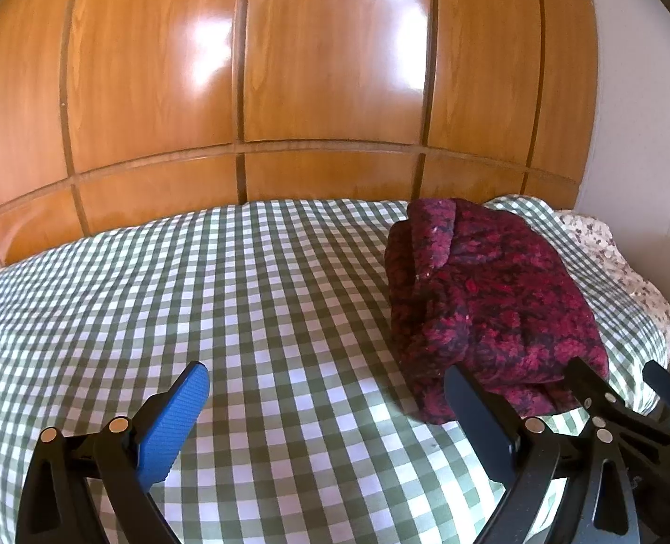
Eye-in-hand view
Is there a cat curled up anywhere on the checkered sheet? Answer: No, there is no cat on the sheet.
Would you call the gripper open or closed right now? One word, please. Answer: Open
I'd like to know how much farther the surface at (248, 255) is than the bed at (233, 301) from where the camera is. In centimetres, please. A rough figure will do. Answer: The surface at (248, 255) is more remote from the camera than the bed at (233, 301) by 8 centimetres.
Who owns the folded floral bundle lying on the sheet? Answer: I can't tell from the photo who owns it.
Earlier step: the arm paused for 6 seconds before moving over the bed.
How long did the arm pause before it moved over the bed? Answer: 6 seconds
